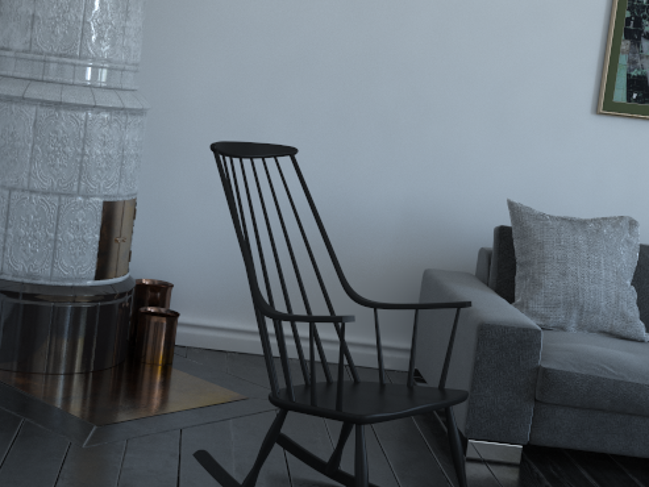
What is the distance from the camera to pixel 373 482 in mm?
3703

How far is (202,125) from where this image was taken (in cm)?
493

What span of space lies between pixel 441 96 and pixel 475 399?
1.53 meters

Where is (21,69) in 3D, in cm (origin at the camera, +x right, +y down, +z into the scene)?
(-113, -65, 423)

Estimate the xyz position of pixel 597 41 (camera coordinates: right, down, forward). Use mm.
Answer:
(1167, -872, 5048)

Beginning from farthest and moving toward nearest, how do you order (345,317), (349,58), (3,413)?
(349,58), (3,413), (345,317)

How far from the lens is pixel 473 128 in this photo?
16.6ft

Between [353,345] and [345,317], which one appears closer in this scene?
[345,317]

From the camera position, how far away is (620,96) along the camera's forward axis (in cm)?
509

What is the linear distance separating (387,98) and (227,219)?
2.84 ft

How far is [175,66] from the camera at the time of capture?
488 centimetres

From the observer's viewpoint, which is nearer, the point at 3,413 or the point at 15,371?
the point at 3,413

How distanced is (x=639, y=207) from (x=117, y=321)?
2314mm

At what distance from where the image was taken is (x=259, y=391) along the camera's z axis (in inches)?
178

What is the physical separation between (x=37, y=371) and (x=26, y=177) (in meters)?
0.73

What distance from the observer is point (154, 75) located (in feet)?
16.0

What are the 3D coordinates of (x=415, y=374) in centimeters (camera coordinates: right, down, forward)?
(38, 55, 505)

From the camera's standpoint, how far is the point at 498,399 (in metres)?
4.03

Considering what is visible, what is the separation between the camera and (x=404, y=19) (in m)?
4.95

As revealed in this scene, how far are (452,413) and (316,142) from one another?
6.23 ft

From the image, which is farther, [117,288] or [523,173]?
[523,173]

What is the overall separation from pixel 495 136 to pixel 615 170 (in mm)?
545

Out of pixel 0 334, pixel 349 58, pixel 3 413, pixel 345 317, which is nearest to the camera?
pixel 345 317
